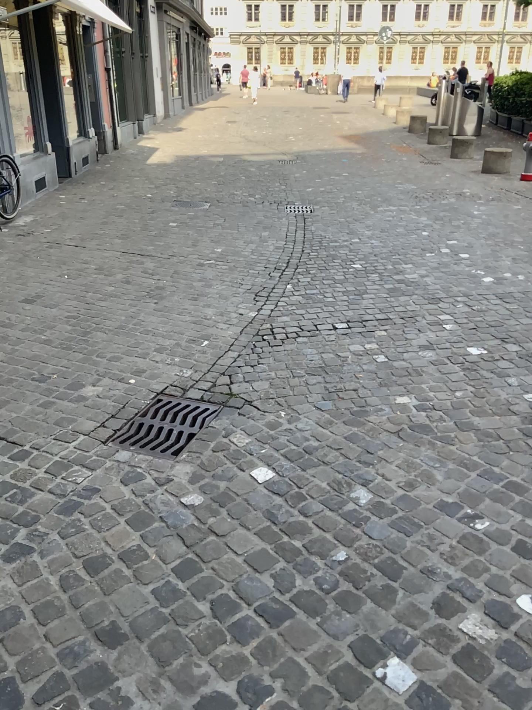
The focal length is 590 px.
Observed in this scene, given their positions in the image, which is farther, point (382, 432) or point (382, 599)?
point (382, 432)

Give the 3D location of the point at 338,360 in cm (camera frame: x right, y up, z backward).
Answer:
(44, -8, -354)

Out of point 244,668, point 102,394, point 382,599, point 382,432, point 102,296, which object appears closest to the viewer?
point 244,668

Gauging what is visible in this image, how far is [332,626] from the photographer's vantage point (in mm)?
1767

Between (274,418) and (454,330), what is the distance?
1638mm

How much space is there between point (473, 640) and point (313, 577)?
0.52 m

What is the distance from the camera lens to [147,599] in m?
1.87

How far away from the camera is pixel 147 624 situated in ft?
5.84

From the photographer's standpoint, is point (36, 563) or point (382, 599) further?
point (36, 563)

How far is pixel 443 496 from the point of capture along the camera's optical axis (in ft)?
7.61

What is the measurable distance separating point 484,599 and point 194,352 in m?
2.30

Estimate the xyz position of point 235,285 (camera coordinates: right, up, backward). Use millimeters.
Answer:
(-239, 502, -4789)

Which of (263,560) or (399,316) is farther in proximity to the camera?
(399,316)

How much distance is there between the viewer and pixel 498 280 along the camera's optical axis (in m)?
4.86

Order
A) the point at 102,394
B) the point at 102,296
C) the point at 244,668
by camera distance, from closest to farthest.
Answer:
the point at 244,668, the point at 102,394, the point at 102,296

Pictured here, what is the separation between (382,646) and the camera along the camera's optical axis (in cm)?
170

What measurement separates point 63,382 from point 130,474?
98cm

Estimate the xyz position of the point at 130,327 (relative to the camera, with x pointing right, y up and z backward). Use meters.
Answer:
(-0.92, 0.14, -4.02)

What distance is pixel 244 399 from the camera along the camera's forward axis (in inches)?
124

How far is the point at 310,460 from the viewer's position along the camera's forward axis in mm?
2605

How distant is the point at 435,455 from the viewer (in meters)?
2.59

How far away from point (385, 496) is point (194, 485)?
0.79m

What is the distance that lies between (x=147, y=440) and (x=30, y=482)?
554 millimetres
